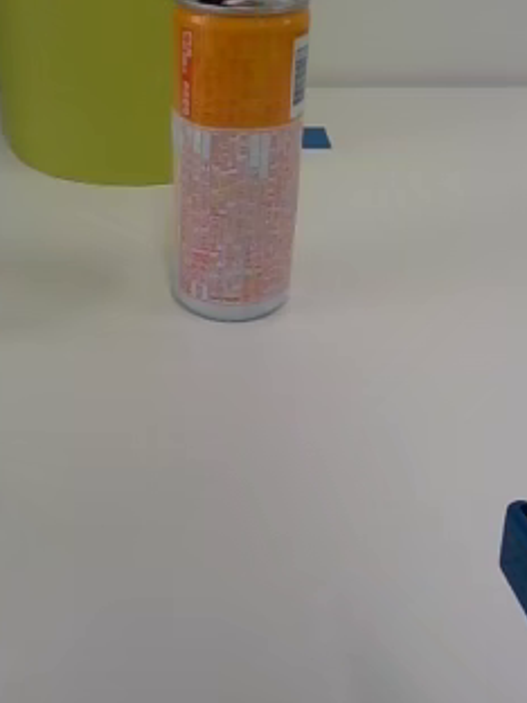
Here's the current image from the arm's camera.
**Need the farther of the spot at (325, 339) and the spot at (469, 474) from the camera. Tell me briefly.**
I think the spot at (325, 339).

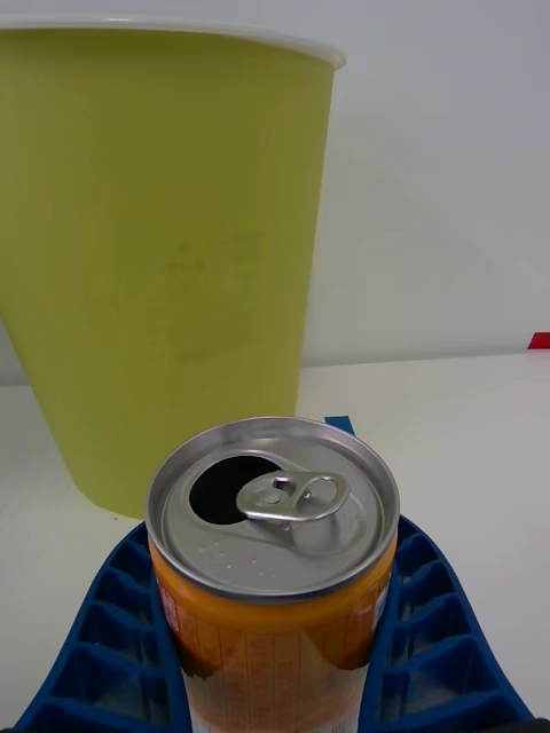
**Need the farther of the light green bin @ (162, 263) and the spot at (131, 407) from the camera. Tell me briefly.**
I think the spot at (131, 407).

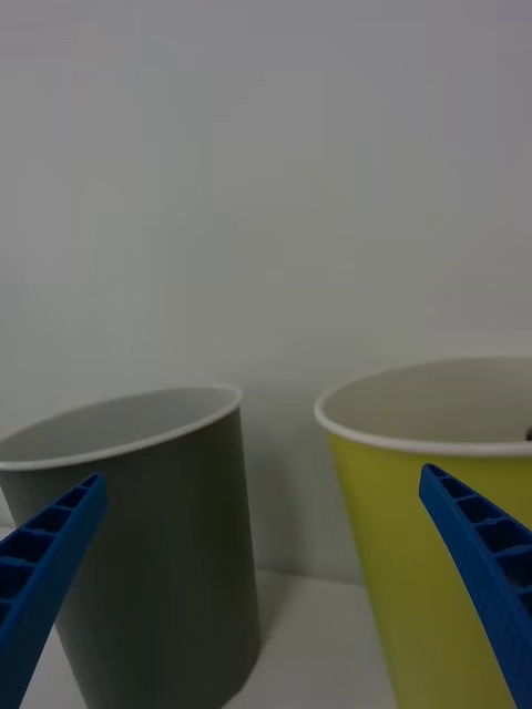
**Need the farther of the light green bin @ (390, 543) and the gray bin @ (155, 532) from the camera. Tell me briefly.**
I think the gray bin.

